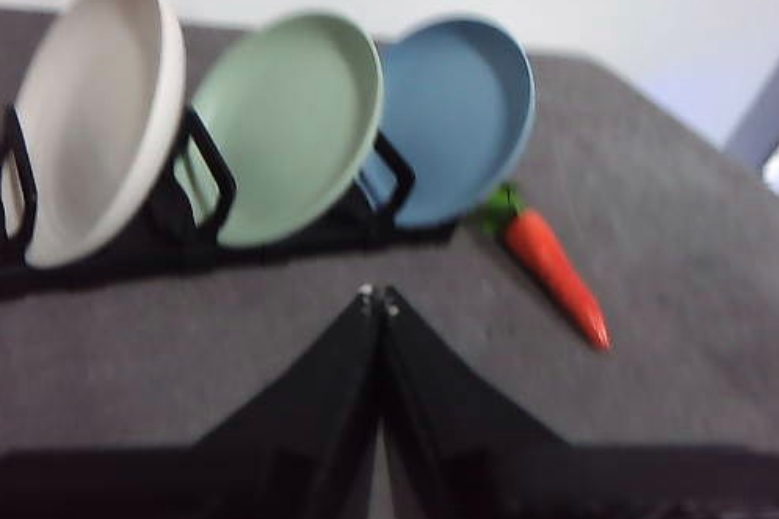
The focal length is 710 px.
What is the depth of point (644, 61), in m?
1.338
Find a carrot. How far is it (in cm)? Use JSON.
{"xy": [528, 237], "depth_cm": 64.0}
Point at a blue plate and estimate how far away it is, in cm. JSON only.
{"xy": [458, 80], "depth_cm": 63.6}
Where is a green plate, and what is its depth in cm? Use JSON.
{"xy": [289, 102], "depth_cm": 56.8}
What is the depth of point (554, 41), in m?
1.199
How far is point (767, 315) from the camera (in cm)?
71.9
